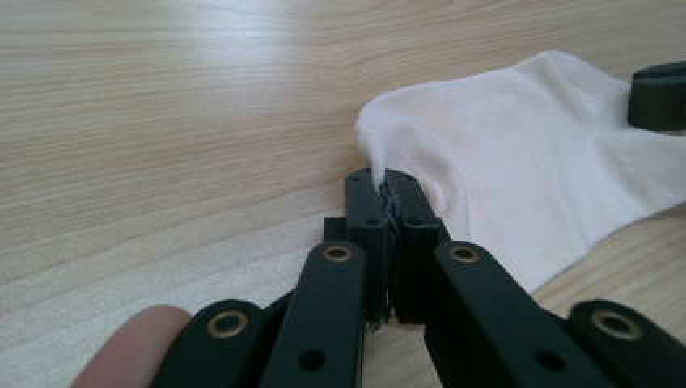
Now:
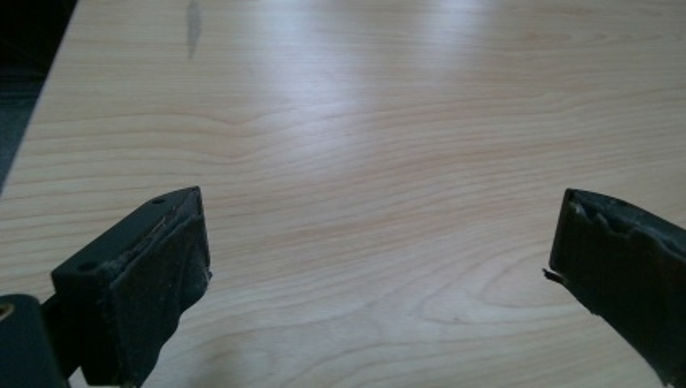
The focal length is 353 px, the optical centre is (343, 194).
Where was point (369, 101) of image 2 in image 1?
out of view
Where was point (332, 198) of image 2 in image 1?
out of view
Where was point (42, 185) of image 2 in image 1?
out of view
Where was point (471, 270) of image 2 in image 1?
out of view
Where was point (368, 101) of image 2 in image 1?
out of view
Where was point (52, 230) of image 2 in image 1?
out of view
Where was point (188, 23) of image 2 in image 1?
out of view
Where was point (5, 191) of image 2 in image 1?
out of view
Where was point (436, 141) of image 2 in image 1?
out of view
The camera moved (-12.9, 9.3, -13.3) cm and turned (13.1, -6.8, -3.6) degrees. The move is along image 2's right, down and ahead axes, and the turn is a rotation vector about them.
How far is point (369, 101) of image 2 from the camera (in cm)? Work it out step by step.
In image 1: out of view, so can't triangulate
Estimated depth ≈ 21.5 cm
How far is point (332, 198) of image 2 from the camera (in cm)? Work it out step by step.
In image 1: out of view, so can't triangulate
Estimated depth ≈ 15.9 cm
